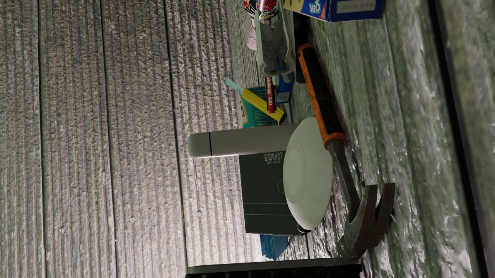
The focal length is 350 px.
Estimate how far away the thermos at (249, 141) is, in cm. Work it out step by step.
Edges: (188, 146), (290, 136)
Real span parallel to the image plane ≈ 20.3 cm
Span in the image = sqrt((290 - 188)^2 + (146 - 136)^2) = 102 px
Depth = focal length * real span / span in the image = 350 * 20.3 / 102 = 69.7 cm
